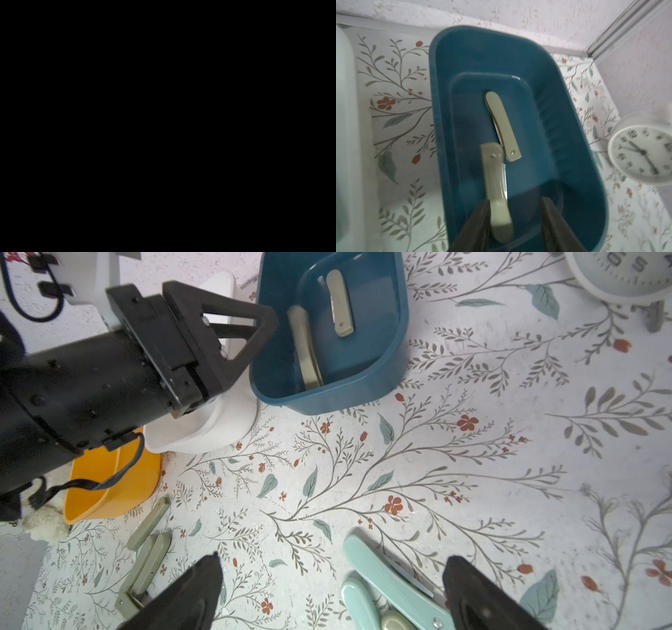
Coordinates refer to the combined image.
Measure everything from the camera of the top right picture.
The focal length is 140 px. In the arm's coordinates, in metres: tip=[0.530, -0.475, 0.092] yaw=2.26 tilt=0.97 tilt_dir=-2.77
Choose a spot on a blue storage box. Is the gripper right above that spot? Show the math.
Blue storage box: at (545, 73)
Going straight down, the gripper lands at: (491, 202)
Gap right in the image ≈ 0.058 m
Gap up in the image ≈ 0.162 m
Image right, in the arm's axes = (cos(yaw), sin(yaw)) = (cos(2.26), sin(2.26)) = (-0.636, 0.772)
Image up, in the arm's axes = (-sin(yaw), cos(yaw)) = (-0.772, -0.636)
Move = gap right × image right + gap up × image up = 0.058 × (-0.636, 0.772) + 0.162 × (-0.772, -0.636) = (-0.162, -0.058) m
Target = tip + move = (0.530, -0.475) + (-0.162, -0.058) = (0.368, -0.533) m
Distance to move = √((-0.162)² + (-0.058)²) = 0.172 m
Lined up (within 0.02 m)? 0.172 ≥ 0.02, so no
